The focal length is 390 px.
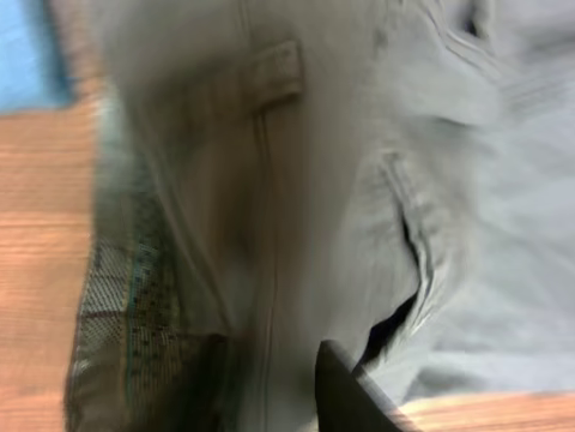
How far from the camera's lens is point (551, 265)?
291 millimetres

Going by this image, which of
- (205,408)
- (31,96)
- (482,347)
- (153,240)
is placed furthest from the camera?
(482,347)

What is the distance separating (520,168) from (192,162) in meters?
0.225

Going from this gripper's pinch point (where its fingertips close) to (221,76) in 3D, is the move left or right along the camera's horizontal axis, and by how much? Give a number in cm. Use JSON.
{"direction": "left", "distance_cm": 3.8}

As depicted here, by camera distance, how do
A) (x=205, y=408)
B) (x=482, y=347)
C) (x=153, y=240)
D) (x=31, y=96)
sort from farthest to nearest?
(x=482, y=347), (x=153, y=240), (x=31, y=96), (x=205, y=408)

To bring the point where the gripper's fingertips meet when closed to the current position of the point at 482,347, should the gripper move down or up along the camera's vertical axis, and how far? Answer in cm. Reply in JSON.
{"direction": "down", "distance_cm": 6.9}

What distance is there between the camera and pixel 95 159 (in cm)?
27.8

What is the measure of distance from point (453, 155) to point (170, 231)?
0.674 ft

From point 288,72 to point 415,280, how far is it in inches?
6.64

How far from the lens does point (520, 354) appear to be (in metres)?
0.311

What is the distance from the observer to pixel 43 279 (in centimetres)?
30.8

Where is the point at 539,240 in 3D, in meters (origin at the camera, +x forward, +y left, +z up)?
(0.287, -0.183, -0.018)

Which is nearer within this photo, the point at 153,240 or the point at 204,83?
the point at 204,83

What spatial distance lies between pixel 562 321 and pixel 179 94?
326mm

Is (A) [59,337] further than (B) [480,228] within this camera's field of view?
Yes

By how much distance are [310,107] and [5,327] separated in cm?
31.3

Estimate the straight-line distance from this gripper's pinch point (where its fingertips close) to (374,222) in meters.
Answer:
0.189

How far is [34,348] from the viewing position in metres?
0.328

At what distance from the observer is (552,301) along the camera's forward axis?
297 mm

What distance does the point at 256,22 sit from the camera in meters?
0.235

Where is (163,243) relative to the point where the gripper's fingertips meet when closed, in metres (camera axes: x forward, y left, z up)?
(0.187, 0.087, 0.014)

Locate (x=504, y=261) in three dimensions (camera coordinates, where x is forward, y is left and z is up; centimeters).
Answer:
(29.2, -16.1, -3.3)

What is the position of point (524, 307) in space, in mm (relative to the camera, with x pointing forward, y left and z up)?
(298, -179, -69)

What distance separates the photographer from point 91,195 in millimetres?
286

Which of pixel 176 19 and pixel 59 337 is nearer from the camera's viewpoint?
pixel 176 19

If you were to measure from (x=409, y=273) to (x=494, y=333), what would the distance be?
0.090m

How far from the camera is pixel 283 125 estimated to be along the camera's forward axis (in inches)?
9.23
